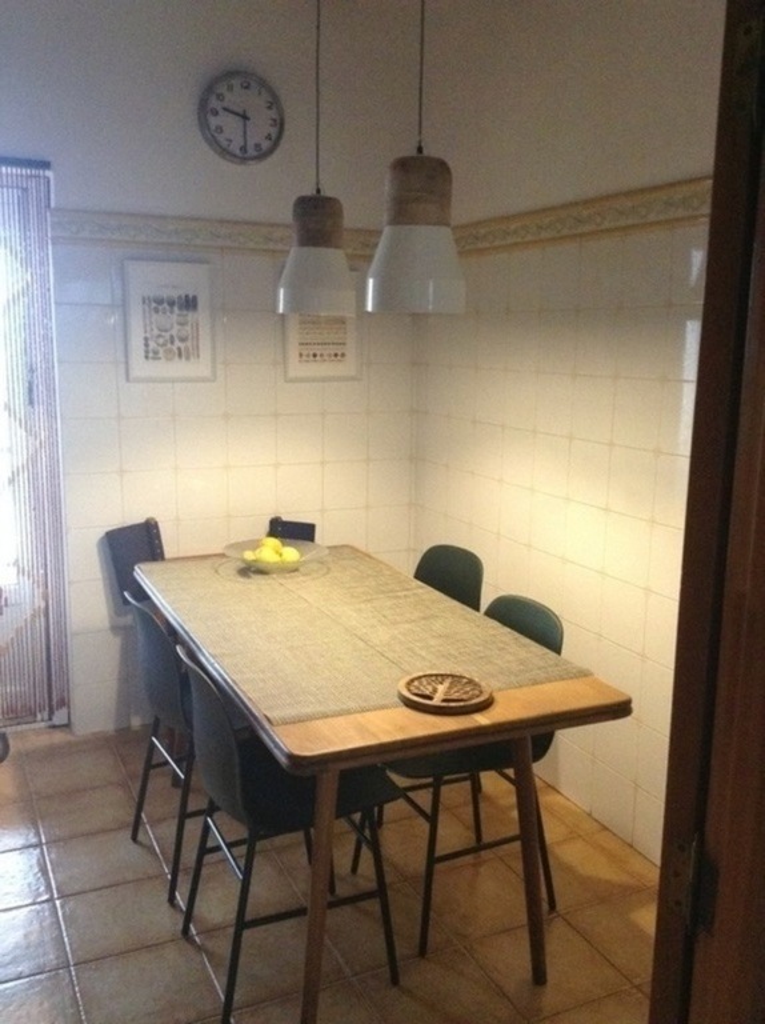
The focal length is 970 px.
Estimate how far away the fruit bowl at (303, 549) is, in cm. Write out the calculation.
Edge pixels: (223, 554), (325, 556)
Physical span ≈ 33.0 cm
Apparent span = √((325 - 223)² + (556 - 554)²) = 102 px
Depth = focal length × physical span / apparent span = 970 × 33.0 / 102 = 313.8 cm
